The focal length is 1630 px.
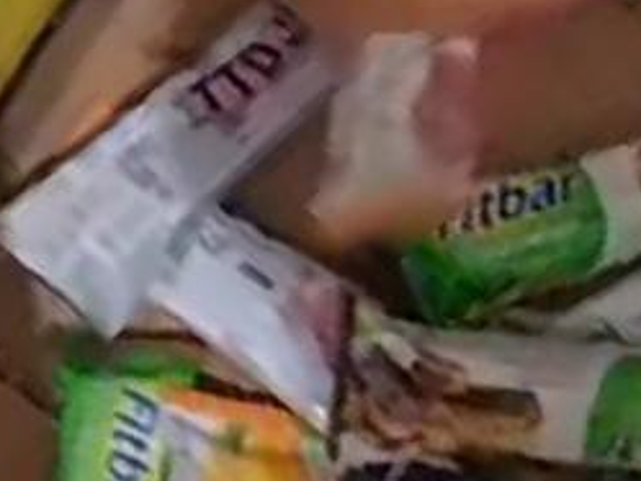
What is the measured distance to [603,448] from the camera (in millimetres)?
451

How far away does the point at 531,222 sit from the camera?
18.36 inches

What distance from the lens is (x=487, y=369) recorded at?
44.1cm

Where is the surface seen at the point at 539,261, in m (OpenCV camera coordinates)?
(0.062, 0.006, 0.466)

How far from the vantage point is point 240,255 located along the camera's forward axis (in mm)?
481

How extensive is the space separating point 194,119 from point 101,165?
3.2cm

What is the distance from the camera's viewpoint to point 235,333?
1.567 feet

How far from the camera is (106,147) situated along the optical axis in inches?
18.36

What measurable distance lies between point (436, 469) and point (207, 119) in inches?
4.73

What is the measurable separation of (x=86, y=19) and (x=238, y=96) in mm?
58

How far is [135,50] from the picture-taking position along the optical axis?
505 millimetres

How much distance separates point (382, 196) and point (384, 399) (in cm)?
6.9

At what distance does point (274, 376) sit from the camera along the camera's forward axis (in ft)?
1.56

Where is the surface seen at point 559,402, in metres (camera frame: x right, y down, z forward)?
(0.065, 0.044, 0.443)

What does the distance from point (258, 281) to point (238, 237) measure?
0.01m

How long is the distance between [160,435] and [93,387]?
0.079 feet

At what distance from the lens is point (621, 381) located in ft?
1.47

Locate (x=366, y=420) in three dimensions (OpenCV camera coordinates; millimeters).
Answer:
(13, 50, 452)
